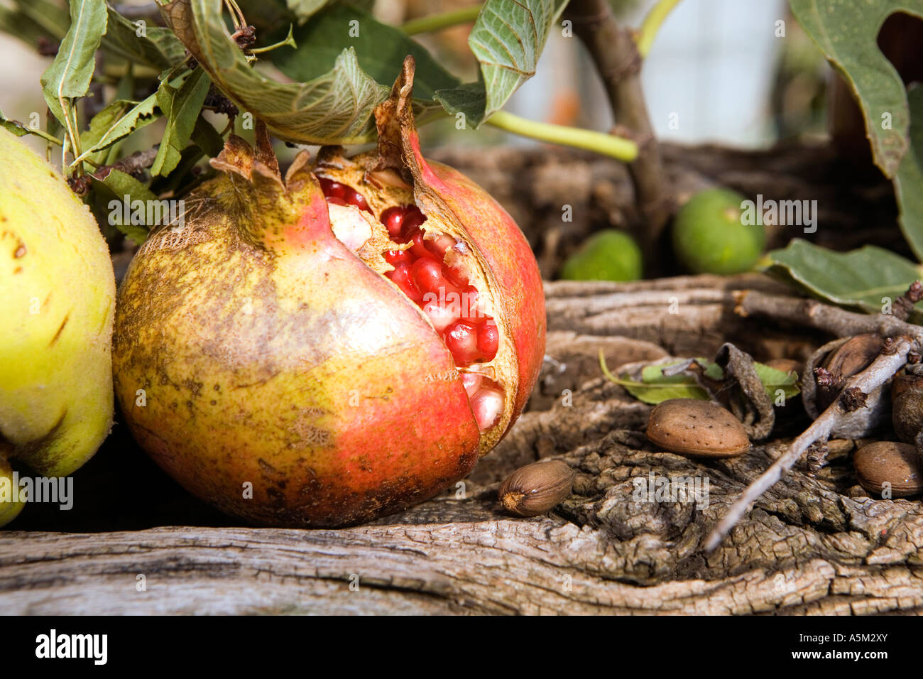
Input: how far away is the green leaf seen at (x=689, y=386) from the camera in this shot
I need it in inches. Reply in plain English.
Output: Roughly 11 in from the viewpoint.
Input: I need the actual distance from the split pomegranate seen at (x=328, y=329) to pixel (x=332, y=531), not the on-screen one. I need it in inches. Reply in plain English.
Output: ~2 in
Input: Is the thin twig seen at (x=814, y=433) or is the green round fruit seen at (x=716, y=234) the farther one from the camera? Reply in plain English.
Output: My answer is the green round fruit.
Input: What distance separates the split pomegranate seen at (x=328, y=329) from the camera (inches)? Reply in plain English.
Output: The camera is 9 in from the split pomegranate seen at (x=328, y=329).
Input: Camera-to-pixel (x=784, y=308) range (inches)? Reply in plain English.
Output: Around 12 in.
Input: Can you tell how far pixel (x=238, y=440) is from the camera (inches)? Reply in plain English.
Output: Looks like 9 in.
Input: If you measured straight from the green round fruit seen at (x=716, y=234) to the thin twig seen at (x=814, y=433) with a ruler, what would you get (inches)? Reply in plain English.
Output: Estimated: 6 in.
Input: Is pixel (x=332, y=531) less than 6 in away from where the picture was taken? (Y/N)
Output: N
